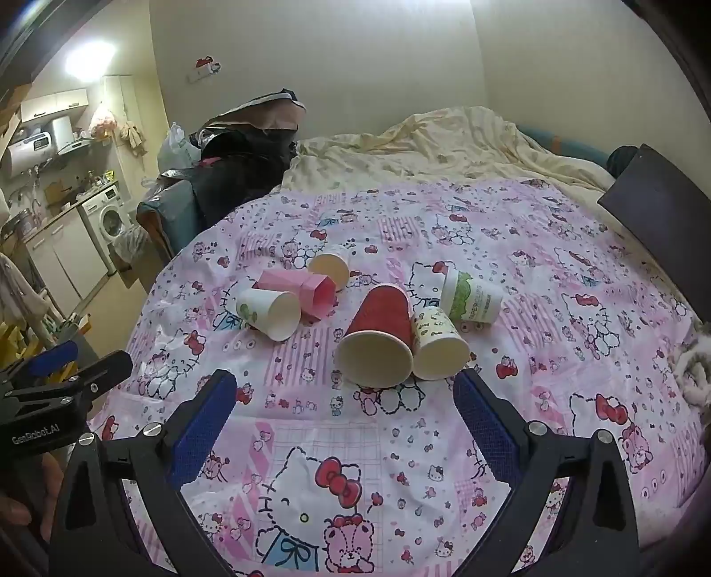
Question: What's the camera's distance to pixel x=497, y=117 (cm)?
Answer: 105.0 cm.

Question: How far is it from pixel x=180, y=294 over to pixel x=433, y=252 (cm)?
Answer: 50.2 cm.

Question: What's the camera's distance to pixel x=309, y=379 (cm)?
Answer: 32.2 cm.

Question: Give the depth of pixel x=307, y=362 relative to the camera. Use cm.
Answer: 34.7 cm.

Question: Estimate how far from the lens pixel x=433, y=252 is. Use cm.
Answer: 49.4 cm.

